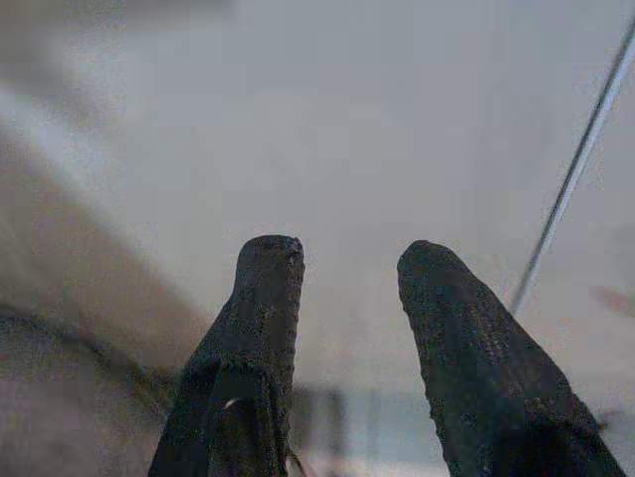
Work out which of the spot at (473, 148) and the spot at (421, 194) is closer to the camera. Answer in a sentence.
It looks like the spot at (473, 148) is nearer.
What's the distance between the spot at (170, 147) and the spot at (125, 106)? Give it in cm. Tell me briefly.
Looks like 3.1 centimetres.
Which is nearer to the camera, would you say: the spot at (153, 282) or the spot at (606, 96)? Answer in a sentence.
The spot at (606, 96) is closer.
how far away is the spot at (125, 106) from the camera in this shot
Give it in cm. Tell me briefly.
Looks like 20.2 centimetres.
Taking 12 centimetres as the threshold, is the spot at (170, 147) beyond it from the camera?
yes
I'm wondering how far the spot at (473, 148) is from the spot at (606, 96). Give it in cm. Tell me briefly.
5.4 centimetres
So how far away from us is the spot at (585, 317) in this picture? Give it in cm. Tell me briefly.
30.4 centimetres.
